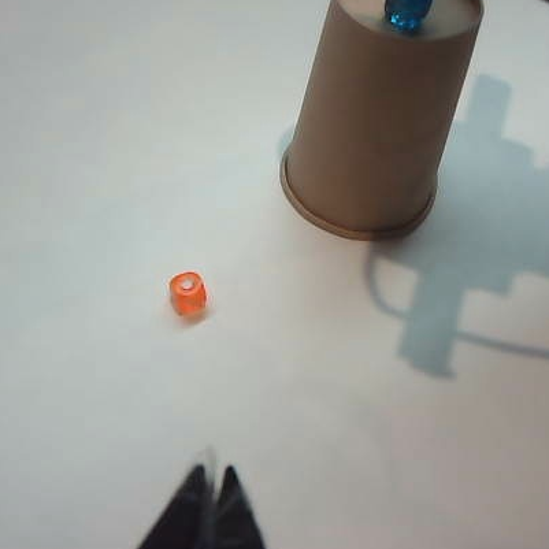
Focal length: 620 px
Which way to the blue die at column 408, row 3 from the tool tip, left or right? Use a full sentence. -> To grasp the blue die at column 408, row 3, the jaws have to slide right.
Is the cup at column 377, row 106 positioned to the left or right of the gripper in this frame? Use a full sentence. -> To grasp the cup at column 377, row 106, the jaws have to slide right.
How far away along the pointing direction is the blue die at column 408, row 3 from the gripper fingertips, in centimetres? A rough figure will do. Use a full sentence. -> Moving straight along its axis, the tool tip reaches the level of the blue die at column 408, row 3 after 15 centimetres.
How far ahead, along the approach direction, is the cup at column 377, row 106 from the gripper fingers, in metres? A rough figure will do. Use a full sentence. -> For the fingertips to be even with the cup at column 377, row 106, the arm must advance 0.15 metres.
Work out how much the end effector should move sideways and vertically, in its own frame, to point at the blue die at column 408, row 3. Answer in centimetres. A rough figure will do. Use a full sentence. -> The alignment correction needed for the blue die at column 408, row 3 in the gripper's frame is 5 centimetres to the right and 5 centimetres up.
